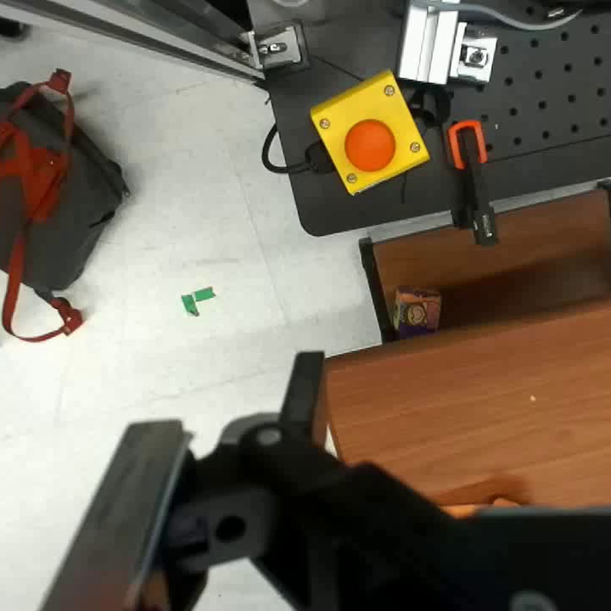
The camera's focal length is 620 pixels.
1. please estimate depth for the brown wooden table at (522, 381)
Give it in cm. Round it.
57 centimetres
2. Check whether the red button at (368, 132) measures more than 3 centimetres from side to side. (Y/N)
Y
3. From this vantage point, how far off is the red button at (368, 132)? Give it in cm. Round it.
51 centimetres
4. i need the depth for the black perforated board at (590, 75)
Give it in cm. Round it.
52 centimetres
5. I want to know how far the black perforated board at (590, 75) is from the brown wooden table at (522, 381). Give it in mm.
271 millimetres
